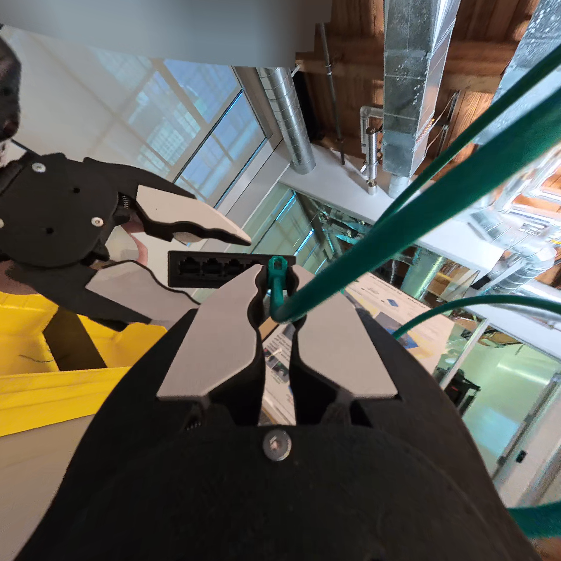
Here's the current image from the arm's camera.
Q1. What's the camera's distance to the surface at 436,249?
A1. 261 centimetres

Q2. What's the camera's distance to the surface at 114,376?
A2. 33 centimetres

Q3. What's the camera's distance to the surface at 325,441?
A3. 5 centimetres

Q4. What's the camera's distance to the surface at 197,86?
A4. 258 centimetres

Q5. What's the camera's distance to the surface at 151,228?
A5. 17 centimetres

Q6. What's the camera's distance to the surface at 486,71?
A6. 169 centimetres

